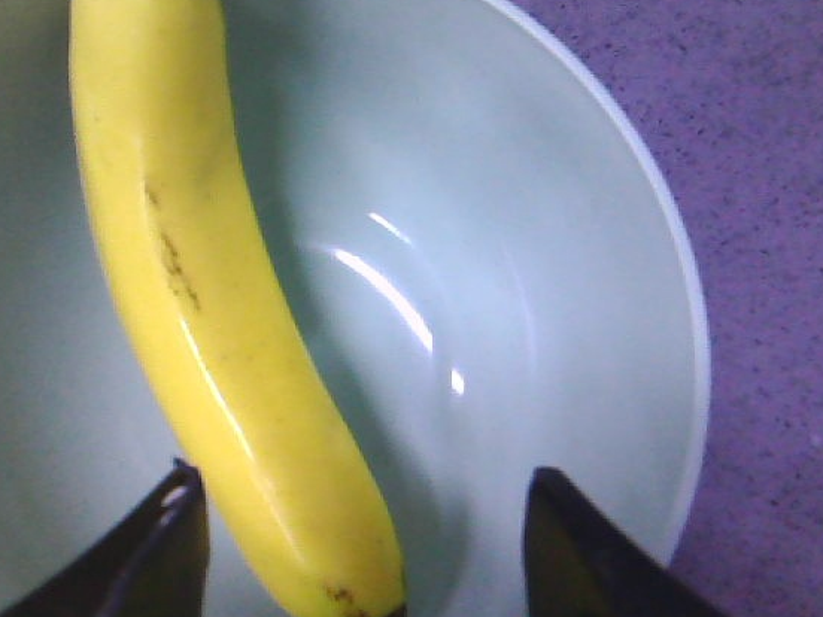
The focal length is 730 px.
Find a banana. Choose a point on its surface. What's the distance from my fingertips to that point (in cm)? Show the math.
Where the fingertips would meet: pixel (374, 518), depth ≈ 11.7 cm
Banana: pixel (249, 409), depth ≈ 18.0 cm
Ahead = object depth − fingertip depth = 18.0 − 11.7 = 6.3 cm
Right of the fingertips ≈ -3.0 cm
Down from the fingertips ≈ -1.0 cm
Total distance = √(ahead² + right² + down²) = √(6.3² + (-3.0)² + (-1.0)²) = 7.0 cm
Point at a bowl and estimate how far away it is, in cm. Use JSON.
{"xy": [477, 242], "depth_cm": 22.3}
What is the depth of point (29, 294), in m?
0.202
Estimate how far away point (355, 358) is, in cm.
23.7
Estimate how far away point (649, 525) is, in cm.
15.4
